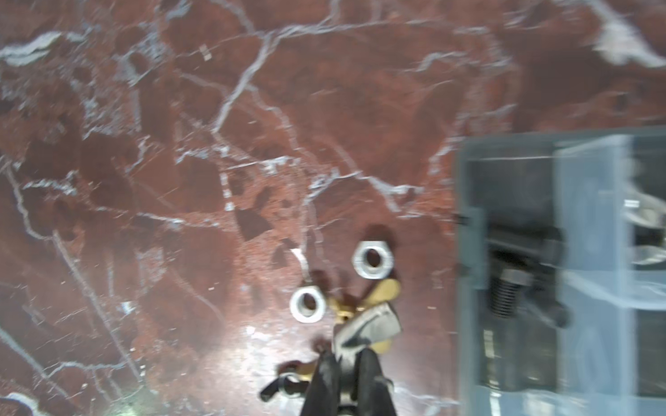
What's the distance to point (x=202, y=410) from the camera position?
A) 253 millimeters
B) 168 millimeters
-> A
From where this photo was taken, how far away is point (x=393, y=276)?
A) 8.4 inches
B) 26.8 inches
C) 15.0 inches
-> A
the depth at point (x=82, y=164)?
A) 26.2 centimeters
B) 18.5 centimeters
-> A
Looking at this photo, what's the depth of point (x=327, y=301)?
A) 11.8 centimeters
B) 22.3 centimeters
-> B
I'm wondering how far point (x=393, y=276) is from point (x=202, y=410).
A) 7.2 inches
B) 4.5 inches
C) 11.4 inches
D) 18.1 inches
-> A
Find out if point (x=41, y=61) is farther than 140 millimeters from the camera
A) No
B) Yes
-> B
